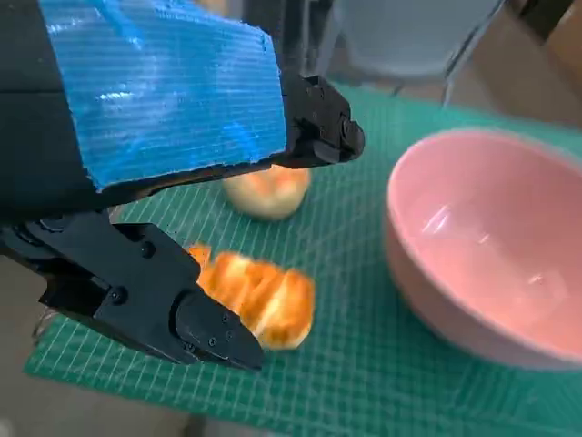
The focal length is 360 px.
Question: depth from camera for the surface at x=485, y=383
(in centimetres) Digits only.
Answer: 26.2

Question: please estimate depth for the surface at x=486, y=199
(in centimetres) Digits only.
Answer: 32.5

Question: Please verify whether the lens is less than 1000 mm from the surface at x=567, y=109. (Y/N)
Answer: N

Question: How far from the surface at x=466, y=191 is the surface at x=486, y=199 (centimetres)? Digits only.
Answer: 2.1

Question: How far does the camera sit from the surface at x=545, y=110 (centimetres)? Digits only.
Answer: 160.0

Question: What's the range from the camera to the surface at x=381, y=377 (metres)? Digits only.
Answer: 0.257

